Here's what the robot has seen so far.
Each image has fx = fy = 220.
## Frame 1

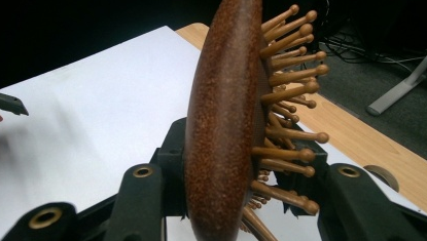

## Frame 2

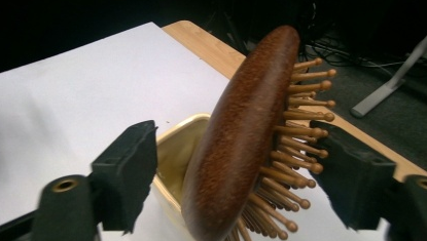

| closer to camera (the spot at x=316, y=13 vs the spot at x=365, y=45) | spot at x=365, y=45 |
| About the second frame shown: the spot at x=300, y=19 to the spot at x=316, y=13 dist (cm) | 25.5 |
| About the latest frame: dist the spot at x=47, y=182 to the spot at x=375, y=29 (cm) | 157.1 |
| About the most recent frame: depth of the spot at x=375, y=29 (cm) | 123.2 |
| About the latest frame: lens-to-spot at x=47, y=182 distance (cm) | 28.5 |
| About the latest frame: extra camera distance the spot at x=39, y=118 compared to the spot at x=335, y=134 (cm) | 27.0 |
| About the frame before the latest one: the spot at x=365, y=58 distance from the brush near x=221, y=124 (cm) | 186.7 |
